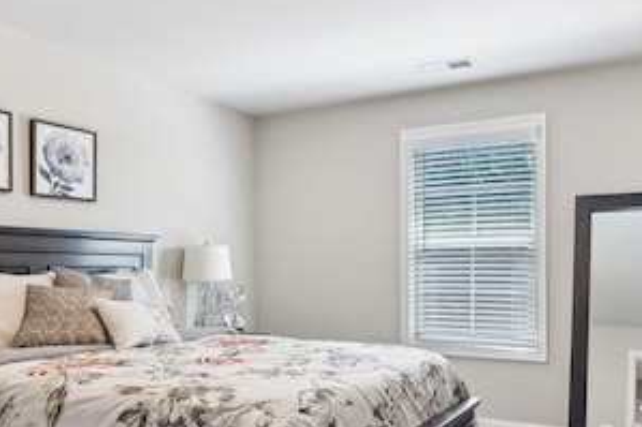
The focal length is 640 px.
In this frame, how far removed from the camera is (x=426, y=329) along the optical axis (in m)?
4.60

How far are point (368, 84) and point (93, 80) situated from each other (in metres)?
1.80

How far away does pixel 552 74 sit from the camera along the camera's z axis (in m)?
4.25

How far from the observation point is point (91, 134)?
3881 mm

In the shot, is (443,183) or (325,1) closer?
(325,1)

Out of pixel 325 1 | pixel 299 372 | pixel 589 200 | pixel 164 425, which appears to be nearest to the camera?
pixel 164 425

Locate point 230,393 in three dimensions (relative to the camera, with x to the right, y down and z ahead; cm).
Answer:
(-27, 55, 188)

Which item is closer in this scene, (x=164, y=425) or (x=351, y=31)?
(x=164, y=425)

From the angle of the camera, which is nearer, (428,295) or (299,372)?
(299,372)

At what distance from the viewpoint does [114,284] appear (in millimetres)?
3420

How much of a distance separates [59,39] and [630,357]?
12.5 ft

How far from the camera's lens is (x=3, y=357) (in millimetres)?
2453

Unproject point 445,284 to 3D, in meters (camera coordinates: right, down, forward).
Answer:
(0.90, 0.52, 4.57)

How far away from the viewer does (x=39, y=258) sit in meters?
3.39

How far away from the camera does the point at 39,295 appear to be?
296 cm

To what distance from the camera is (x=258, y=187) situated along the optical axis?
5342mm

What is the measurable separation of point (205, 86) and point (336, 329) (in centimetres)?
205

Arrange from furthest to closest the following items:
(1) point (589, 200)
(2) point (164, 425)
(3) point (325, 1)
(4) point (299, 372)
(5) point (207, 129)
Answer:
(5) point (207, 129) > (1) point (589, 200) > (3) point (325, 1) > (4) point (299, 372) > (2) point (164, 425)

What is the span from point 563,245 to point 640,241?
460 mm

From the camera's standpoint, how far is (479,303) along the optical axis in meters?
4.42

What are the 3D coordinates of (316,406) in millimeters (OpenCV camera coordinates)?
(-12, 581, 1854)

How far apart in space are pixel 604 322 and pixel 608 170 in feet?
3.14

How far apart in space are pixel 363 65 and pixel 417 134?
0.79 m
